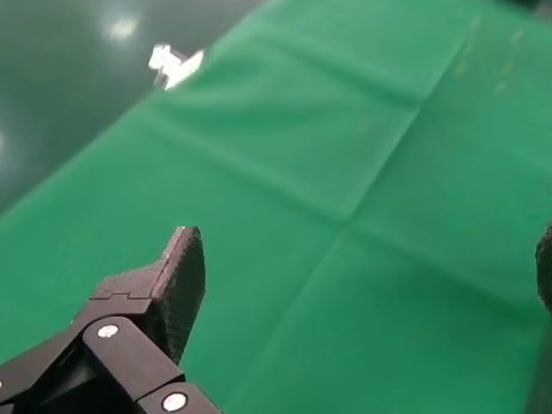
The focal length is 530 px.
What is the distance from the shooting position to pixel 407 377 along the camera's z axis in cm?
52.8

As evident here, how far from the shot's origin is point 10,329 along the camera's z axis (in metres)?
0.526

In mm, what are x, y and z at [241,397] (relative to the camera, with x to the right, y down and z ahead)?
(-32, 182, 502)

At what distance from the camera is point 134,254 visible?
1.916 ft

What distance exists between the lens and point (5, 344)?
1.680 feet

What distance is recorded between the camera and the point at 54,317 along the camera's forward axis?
53.7 centimetres

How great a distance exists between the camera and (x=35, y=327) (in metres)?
0.529

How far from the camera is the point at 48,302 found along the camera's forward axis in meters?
0.545

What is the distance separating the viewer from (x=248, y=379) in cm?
51.4

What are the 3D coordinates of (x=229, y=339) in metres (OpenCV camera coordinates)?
(-0.046, 0.136, 0.540)

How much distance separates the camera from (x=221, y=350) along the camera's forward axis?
53.2 centimetres
